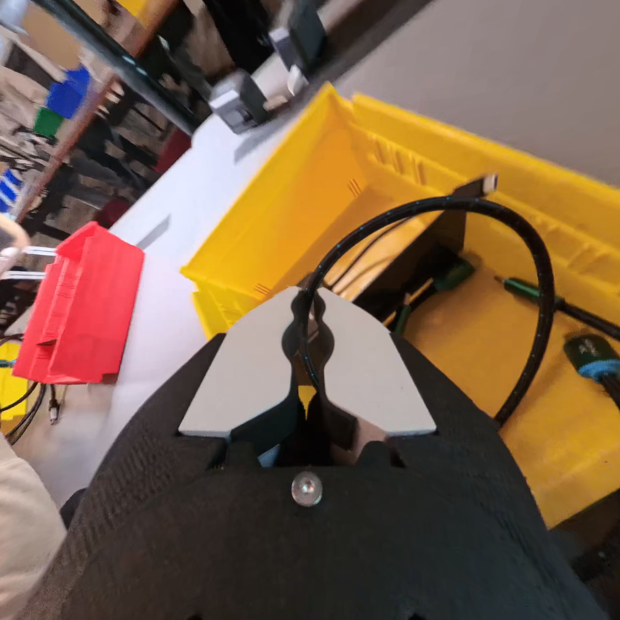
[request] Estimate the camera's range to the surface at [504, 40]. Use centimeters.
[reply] About 25.6 cm.
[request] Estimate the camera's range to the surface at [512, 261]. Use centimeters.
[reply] About 17.9 cm.
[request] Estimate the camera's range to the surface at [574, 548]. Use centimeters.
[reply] About 14.9 cm.
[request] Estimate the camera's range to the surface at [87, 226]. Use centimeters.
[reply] About 51.0 cm.
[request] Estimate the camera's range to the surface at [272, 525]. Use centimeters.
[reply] About 4.5 cm.
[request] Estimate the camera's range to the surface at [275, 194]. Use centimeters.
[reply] About 24.9 cm.
